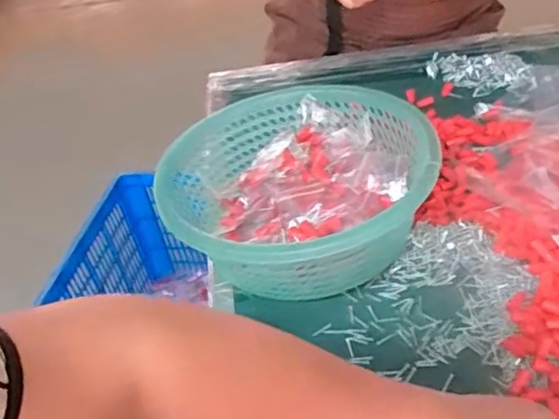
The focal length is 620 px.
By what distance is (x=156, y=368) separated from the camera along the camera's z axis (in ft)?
1.183

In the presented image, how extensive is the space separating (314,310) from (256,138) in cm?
23.6

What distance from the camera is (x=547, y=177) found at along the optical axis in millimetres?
601

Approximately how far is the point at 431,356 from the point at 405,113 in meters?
0.268

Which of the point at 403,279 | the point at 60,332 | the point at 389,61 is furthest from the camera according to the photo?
the point at 389,61

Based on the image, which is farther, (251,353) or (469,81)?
(469,81)

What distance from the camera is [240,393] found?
36.4 centimetres

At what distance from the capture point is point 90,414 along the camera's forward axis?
0.348m

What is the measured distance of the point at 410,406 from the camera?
1.266 ft

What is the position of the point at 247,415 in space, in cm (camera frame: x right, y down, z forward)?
(-1.8, 12.1, 36.5)

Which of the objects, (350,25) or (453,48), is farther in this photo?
(350,25)

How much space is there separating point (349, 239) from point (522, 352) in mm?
182

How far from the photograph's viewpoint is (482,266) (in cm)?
61.2

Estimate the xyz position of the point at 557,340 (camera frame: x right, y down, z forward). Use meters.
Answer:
(0.242, 0.114, 0.520)

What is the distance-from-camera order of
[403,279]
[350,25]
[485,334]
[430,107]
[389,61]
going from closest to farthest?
[485,334], [403,279], [430,107], [389,61], [350,25]

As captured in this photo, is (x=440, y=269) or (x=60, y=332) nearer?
(x=60, y=332)

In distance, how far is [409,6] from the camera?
3.476 ft

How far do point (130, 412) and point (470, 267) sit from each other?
1.260ft

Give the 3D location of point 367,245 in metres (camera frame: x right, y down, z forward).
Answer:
(0.077, 0.031, 0.533)

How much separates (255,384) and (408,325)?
0.250 m

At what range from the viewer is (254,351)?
37.4 cm

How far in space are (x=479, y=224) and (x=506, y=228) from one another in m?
0.030

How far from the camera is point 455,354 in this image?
1.780 ft
